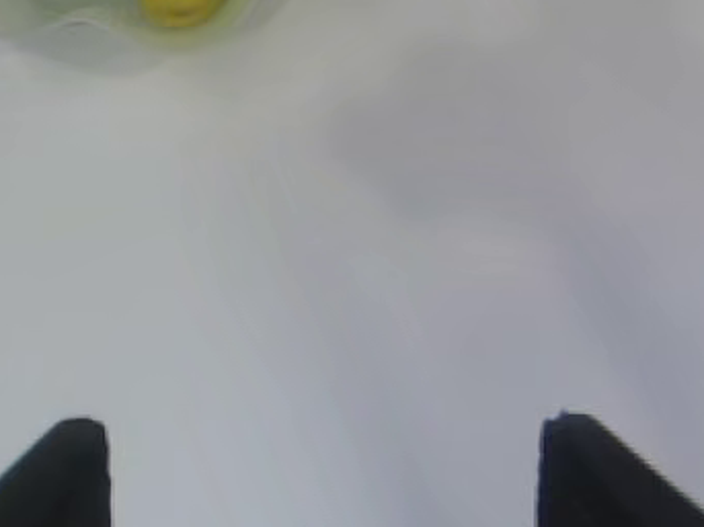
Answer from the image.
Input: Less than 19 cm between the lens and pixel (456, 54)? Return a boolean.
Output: false
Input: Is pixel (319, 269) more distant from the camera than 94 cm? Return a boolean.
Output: false
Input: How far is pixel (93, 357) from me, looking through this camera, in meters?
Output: 0.376 m from the camera.
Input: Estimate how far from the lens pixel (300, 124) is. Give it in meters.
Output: Somewhere near 0.405 m.
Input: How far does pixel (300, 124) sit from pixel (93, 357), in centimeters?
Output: That's roughly 12.3 cm.
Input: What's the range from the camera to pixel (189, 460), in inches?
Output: 14.5 in, roughly.
